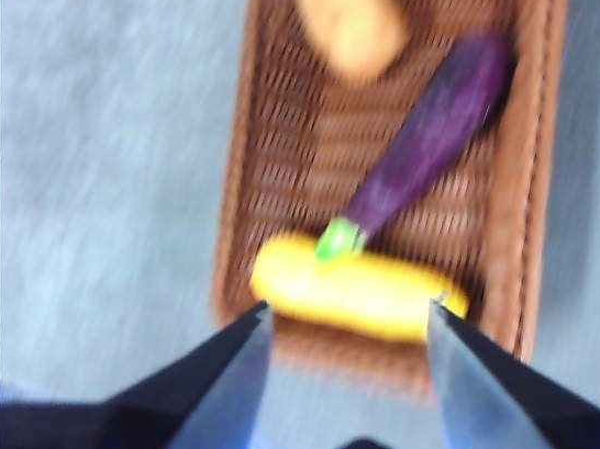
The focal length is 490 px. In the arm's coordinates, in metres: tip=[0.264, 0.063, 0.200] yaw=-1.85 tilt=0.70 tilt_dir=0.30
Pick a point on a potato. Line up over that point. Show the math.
Potato: at (353, 20)
Where the gripper would land: (484, 317)
Gap right in the image ≈ -0.053 m
Gap up in the image ≈ 0.166 m
Image right, in the arm's axes = (cos(yaw), sin(yaw)) = (cos(-1.85), sin(-1.85)) = (-0.276, -0.961)
Image up, in the arm's axes = (-sin(yaw), cos(yaw)) = (0.961, -0.276)
Move = gap right × image right + gap up × image up = -0.053 × (-0.276, -0.961) + 0.166 × (0.961, -0.276) = (0.174, 0.005) m
Goal = tip + move = (0.264, 0.063) + (0.174, 0.005) = (0.438, 0.068) m
Distance to move = √(0.174² + 0.005²) = 0.174 m
Already lined up (within 0.02 m)? 0.174 ≥ 0.02, so no
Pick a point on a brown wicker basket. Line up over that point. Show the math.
Brown wicker basket: at (309, 135)
Where the gripper would land: (484, 317)
Gap right in the image ≈ -0.112 m
Gap up in the image ≈ 0.124 m
Image right, in the arm's axes = (cos(yaw), sin(yaw)) = (cos(-1.85), sin(-1.85)) = (-0.276, -0.961)
Image up, in the arm's axes = (-sin(yaw), cos(yaw)) = (0.961, -0.276)
Move = gap right × image right + gap up × image up = -0.112 × (-0.276, -0.961) + 0.124 × (0.961, -0.276) = (0.150, 0.073) m
Goal = tip + move = (0.264, 0.063) + (0.150, 0.073) = (0.414, 0.136) m
Distance to move = √(0.150² + 0.073²) = 0.167 m
Already lined up (within 0.02 m)? 0.167 ≥ 0.02, so no
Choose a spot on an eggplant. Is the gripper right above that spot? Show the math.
Eggplant: at (467, 83)
Where the gripper would land: (484, 317)
Gap right in the image ≈ 0.006 m, after correcting for the viewing angle (in raw pixels, the point is left of the landing spot)
Gap up in the image ≈ 0.127 m
Image right, in the arm's axes = (cos(yaw), sin(yaw)) = (cos(-1.85), sin(-1.85)) = (-0.276, -0.961)
Image up, in the arm's axes = (-sin(yaw), cos(yaw)) = (0.961, -0.276)
Move = gap right × image right + gap up × image up = 0.006 × (-0.276, -0.961) + 0.127 × (0.961, -0.276) = (0.120, -0.041) m
Goal = tip + move = (0.264, 0.063) + (0.120, -0.041) = (0.384, 0.022) m
Distance to move = √(0.120² + (-0.041)²) = 0.127 m
Lined up (within 0.02 m)? 0.127 ≥ 0.02, so no
